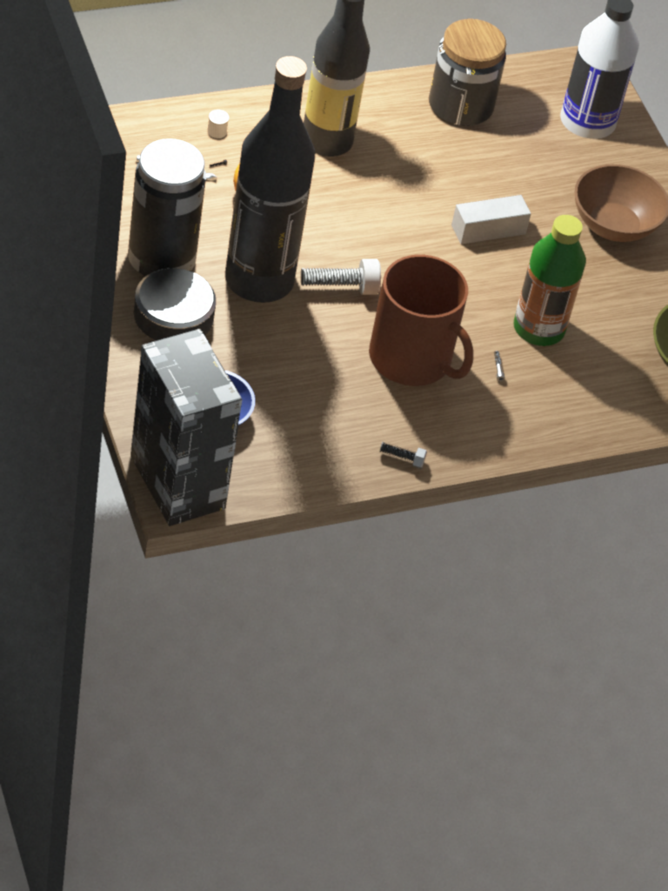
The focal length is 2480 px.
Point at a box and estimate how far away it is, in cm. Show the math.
Position in the image: (184, 426)
Edges: (176, 523), (196, 330)
Span in pixels = √((196 − 176)² + (523 − 330)²) = 194 px
Actual span ≈ 19.7 cm
Distance from the camera = focal length × actual span ÷ span in pixels = 2480 × 19.7 ÷ 194 = 251.8 cm
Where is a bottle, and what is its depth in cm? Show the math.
Position in the image: (601, 72)
Edges: (575, 60), (630, 75)
Span in pixels = √((630 − 575)² + (75 − 60)²) = 57 px
Actual span ≈ 6.4 cm
Distance from the camera = focal length × actual span ÷ span in pixels = 2480 × 6.4 ÷ 57 = 278.5 cm
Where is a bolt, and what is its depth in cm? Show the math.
Position in the image: (346, 277)
Edges: (300, 277), (380, 277)
Span in pixels = 380 − 300 = 80 px
Actual span ≈ 8.5 cm
Distance from the camera = focal length × actual span ÷ span in pixels = 2480 × 8.5 ÷ 80 = 263.5 cm
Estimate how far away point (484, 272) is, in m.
2.719
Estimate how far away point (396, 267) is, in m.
2.568
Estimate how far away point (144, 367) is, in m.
2.372
